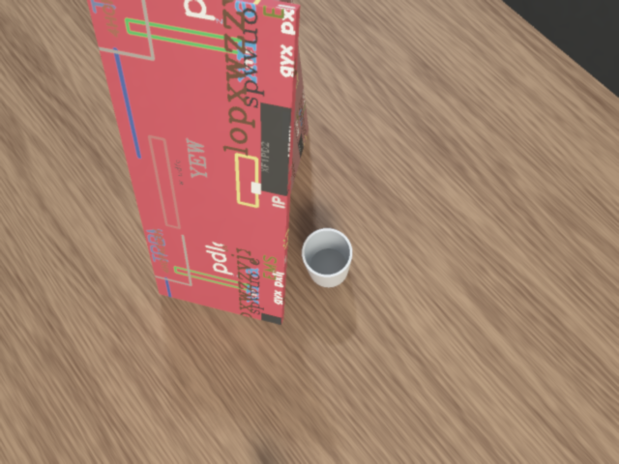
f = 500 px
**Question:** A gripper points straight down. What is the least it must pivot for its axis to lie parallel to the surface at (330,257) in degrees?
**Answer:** 90

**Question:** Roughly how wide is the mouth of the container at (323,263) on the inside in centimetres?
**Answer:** 3

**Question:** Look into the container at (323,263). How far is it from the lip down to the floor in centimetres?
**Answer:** 4

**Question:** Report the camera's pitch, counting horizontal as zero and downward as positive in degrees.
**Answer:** 73

